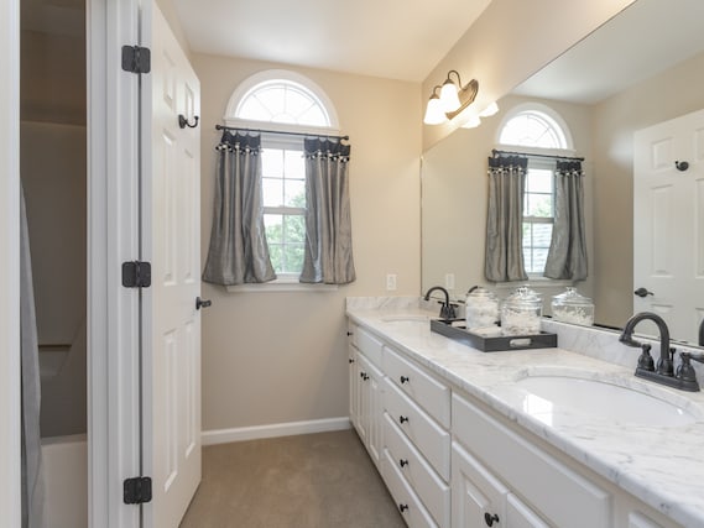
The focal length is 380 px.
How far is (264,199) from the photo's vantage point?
2681 millimetres

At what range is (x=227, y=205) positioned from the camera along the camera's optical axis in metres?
2.52

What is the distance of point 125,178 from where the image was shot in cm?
140

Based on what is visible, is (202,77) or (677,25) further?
(202,77)

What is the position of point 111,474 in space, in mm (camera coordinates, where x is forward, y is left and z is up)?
(1394, 857, -754)

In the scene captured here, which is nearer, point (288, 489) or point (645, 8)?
point (645, 8)

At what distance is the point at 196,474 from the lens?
2.04 meters

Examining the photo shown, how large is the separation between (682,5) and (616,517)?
4.65 feet

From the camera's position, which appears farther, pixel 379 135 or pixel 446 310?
pixel 379 135

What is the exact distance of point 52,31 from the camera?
6.83ft

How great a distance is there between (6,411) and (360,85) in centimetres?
270

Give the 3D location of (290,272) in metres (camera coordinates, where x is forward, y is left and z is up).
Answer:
(2.75, 0.44, -0.06)

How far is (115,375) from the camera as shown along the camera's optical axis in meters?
1.39

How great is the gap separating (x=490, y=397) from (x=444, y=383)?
311 mm

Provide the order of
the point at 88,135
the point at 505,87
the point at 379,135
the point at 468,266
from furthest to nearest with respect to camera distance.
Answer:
the point at 379,135, the point at 468,266, the point at 505,87, the point at 88,135

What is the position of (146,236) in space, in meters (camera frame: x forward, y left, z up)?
(1.44, 0.76, 0.10)

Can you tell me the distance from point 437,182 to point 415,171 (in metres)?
0.29

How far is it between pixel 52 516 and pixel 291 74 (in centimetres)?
269

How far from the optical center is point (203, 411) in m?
2.60

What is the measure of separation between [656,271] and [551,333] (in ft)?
1.62

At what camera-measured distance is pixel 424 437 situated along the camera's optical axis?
4.60 ft

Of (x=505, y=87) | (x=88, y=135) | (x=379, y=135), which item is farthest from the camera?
(x=379, y=135)

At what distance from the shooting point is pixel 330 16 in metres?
2.16
